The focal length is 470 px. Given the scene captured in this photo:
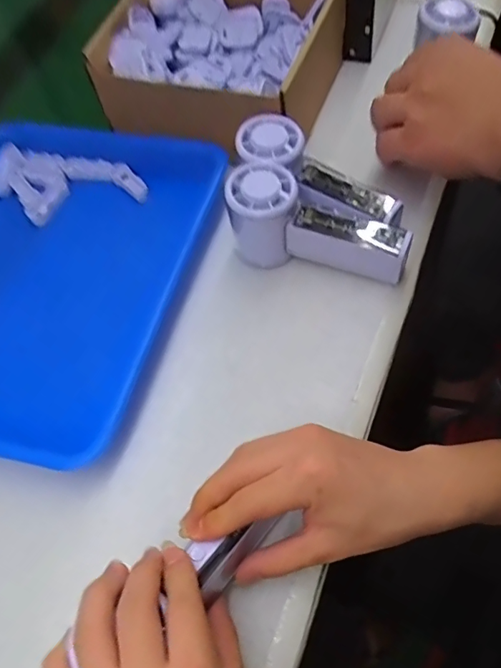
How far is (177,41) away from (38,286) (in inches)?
11.14

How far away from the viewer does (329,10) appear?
0.57m

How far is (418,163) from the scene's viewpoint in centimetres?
44.3

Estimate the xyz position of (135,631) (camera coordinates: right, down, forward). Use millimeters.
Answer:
(-57, 145, 206)

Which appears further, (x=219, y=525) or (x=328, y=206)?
(x=328, y=206)

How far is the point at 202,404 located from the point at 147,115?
300 mm

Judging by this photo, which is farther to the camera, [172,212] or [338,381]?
[172,212]

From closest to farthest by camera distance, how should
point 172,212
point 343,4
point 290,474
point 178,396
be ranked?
point 290,474, point 178,396, point 172,212, point 343,4

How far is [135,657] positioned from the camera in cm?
19.4

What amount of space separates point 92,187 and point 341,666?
0.72 meters

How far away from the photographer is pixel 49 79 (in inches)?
42.40

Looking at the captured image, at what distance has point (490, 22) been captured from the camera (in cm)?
66.1

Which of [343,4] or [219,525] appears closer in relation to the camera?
[219,525]

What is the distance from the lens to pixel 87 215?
541mm

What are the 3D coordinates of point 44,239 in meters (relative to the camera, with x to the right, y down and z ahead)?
(-0.191, -0.072, 0.533)

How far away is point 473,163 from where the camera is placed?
0.41m

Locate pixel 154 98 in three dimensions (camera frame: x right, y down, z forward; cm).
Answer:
(-8.1, -19.4, 54.0)

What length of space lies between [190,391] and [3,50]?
879 millimetres

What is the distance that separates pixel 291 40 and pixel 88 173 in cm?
25.2

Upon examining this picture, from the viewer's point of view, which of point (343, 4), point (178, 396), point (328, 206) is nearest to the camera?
point (178, 396)

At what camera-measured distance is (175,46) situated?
23.42 inches

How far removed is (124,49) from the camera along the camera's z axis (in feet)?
1.85

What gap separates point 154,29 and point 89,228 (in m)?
0.22
